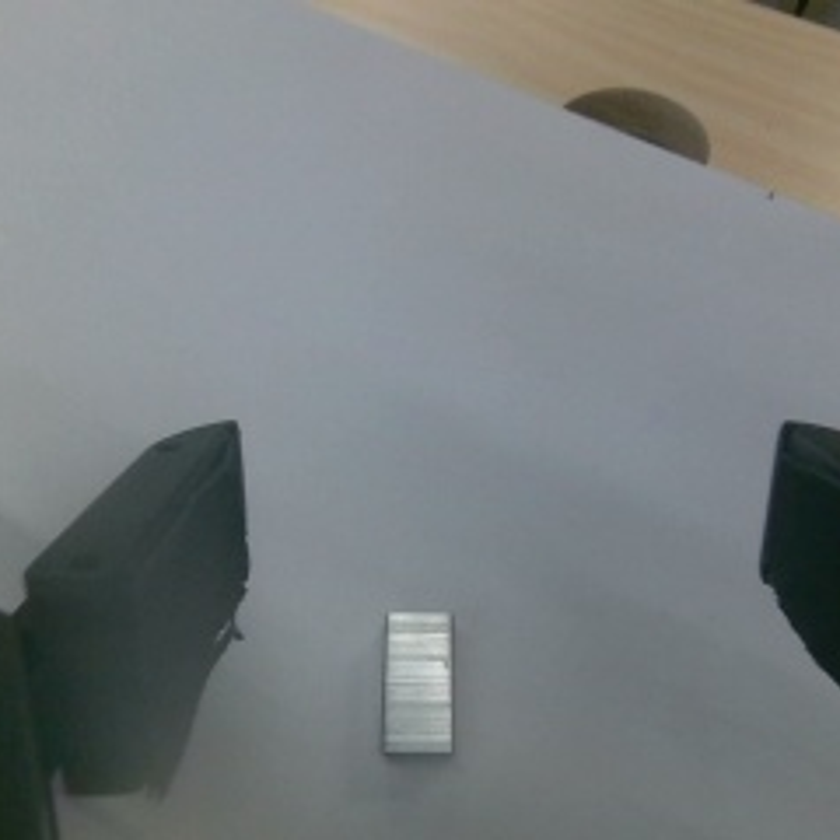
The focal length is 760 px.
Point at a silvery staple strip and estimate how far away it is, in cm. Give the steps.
Position in the image: (418, 631)
Edge pixels: (418, 614), (418, 750)
Span in pixels = 750 - 614 = 136 px
True span ≈ 2.4 cm
Depth = focal length × true span / span in pixels = 760 × 2.4 / 136 = 13.4 cm
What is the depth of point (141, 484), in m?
0.08
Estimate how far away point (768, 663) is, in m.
0.14
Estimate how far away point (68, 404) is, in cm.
17.4
